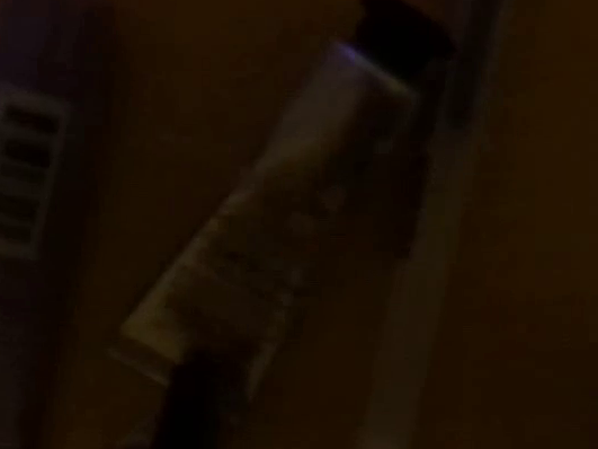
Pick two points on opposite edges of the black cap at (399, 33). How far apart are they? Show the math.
Actual size ≈ 1.1 cm
Edge pixels: (379, 66), (416, 8)
Size in pixels = sqrt((416 - 379)^2 + (66 - 8)^2) = 69 px
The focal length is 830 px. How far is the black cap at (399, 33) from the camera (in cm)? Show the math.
Distance = focal length * actual size / size in pixels = 830 * 1.1 / 69 = 13.2 cm
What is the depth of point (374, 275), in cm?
15.1
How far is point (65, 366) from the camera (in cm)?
15.0
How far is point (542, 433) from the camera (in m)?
0.159
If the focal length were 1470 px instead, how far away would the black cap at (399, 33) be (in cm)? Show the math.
Distance = focal length * actual size / size in pixels = 1470 * 1.1 / 69 = 23.4 cm
